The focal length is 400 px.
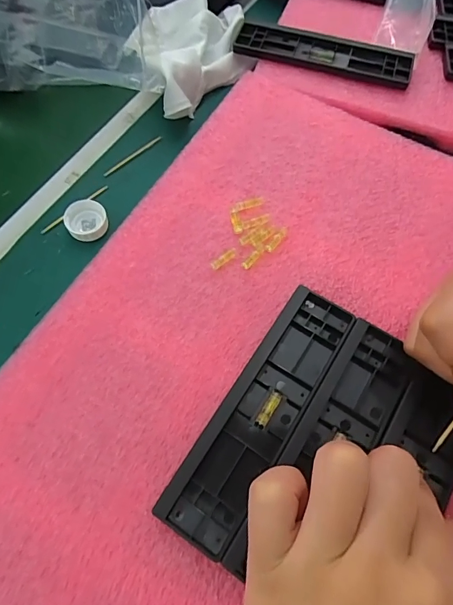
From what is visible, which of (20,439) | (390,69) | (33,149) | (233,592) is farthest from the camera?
(33,149)

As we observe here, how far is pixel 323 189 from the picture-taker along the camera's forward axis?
1.002 ft

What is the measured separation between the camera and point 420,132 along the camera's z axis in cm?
34.5

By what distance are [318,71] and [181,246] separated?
0.216 meters

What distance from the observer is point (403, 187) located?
1.012 feet

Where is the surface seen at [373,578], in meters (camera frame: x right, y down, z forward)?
(0.049, 0.092, 0.132)

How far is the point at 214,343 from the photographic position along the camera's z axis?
0.831 ft

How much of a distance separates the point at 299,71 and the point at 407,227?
17.7cm

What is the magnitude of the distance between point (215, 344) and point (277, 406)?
54 millimetres

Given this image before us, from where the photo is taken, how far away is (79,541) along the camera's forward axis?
0.206 meters

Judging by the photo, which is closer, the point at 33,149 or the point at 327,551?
the point at 327,551

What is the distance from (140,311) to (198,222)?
8.0 centimetres

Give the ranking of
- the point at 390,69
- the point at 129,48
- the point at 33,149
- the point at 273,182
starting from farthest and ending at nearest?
the point at 33,149
the point at 129,48
the point at 390,69
the point at 273,182

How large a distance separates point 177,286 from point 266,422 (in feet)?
0.348

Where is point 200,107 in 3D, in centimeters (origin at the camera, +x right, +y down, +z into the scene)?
(-2.4, -18.0, 36.5)

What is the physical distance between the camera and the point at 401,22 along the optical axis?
374mm

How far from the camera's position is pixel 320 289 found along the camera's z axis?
0.888 ft

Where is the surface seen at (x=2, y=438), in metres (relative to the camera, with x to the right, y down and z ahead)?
(-0.128, 0.077, 0.226)

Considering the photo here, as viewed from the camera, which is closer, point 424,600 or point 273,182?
point 424,600

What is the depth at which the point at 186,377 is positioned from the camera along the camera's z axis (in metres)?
0.244

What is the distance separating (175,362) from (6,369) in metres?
0.103

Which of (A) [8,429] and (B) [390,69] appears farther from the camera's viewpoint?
(B) [390,69]

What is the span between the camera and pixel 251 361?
0.246 m
